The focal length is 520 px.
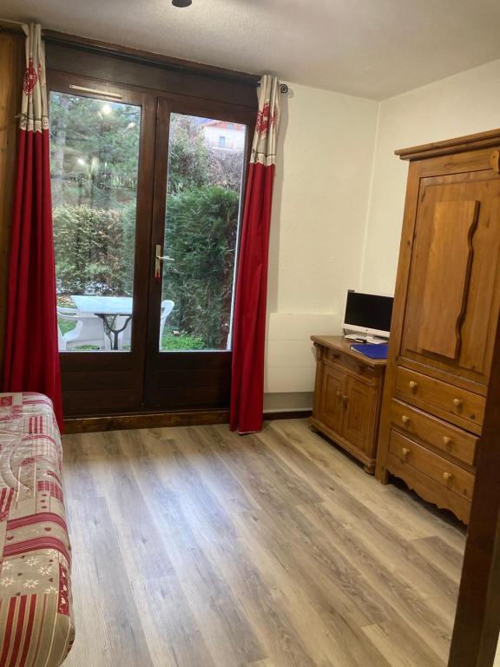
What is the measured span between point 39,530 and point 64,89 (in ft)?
9.01

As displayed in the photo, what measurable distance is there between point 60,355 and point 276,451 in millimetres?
1564

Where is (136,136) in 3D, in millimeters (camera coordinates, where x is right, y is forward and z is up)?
(-747, 3436, 1296)

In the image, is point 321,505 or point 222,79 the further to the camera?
point 222,79

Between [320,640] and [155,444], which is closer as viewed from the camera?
[320,640]

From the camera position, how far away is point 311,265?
13.1 feet

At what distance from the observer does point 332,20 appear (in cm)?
263

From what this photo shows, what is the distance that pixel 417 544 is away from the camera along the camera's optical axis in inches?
97.1

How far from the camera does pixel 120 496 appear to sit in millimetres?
2734

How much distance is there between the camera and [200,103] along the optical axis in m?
3.52

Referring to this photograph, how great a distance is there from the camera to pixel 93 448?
3.31m

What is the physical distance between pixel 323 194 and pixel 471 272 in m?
1.72

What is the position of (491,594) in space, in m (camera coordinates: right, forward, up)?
(0.34, 0.74, -0.37)

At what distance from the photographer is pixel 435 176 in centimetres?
271

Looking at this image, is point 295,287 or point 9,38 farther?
point 295,287

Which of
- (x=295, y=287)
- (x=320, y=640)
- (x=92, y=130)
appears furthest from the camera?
(x=295, y=287)

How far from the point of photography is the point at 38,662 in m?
1.18

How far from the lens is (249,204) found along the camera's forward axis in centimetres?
358

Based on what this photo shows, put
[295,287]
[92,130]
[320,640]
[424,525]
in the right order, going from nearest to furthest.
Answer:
[320,640]
[424,525]
[92,130]
[295,287]

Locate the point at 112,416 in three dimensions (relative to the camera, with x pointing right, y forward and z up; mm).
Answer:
(-956, 3619, -576)

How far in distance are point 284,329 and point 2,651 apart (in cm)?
299

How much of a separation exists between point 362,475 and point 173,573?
4.86ft

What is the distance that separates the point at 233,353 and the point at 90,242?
1.24m
